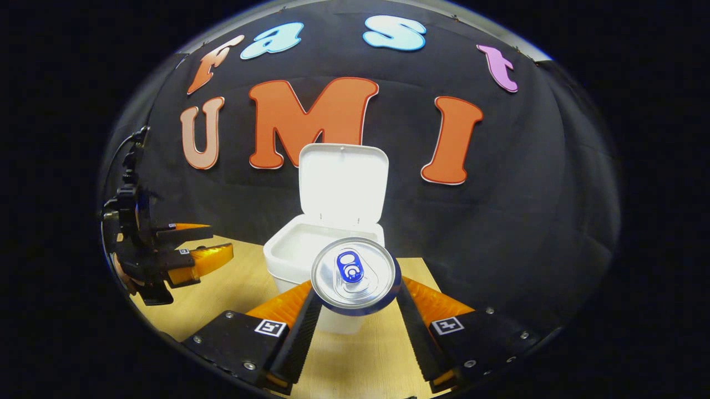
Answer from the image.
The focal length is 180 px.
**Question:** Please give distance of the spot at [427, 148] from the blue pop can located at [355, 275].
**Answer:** 44.8 cm.

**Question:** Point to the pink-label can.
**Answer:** Pink-label can not found.

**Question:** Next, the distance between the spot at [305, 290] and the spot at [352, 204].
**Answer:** 29.1 cm.

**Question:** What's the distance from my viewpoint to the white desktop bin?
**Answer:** 34.3 cm.

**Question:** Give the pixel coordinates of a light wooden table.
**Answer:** [244, 276]

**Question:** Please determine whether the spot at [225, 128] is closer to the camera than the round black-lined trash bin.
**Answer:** No round black-lined trash bin in view.

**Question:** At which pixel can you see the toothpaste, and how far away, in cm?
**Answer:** No toothpaste visible.

